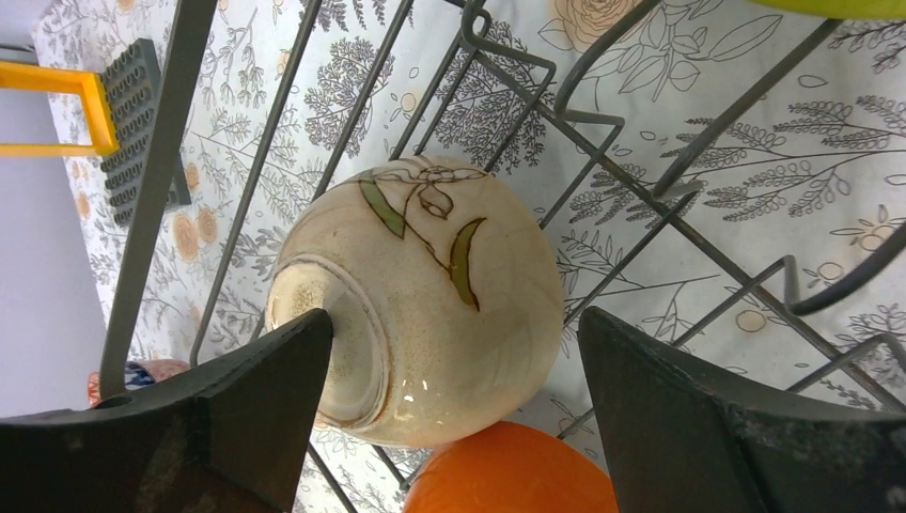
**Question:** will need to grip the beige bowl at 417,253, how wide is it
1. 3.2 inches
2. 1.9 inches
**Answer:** 1

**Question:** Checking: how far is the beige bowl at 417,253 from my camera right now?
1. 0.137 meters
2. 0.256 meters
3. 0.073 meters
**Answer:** 1

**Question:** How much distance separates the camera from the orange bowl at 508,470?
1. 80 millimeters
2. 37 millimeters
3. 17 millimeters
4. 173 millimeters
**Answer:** 4

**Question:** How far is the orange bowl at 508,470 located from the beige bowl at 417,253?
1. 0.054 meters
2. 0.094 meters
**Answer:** 2

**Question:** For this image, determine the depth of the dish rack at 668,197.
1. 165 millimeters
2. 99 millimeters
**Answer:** 1

